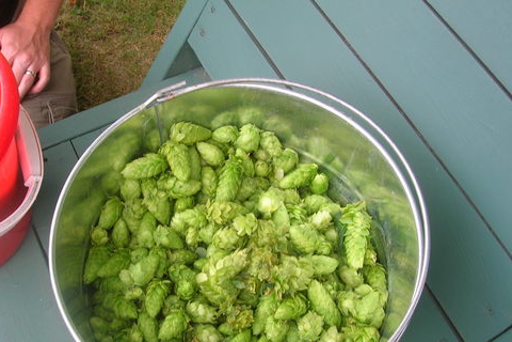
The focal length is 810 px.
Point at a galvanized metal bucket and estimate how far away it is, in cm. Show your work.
Location: (299, 130)
Opposite edges: (52, 236), (420, 195)
Apparent size = √((420 − 52)² + (236 − 195)²) = 370 px
Real size ≈ 31.4 cm
Distance = focal length × real size / apparent size = 810 × 31.4 / 370 = 68.7 cm
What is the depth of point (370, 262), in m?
0.690
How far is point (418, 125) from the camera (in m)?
0.704
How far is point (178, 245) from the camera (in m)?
0.695
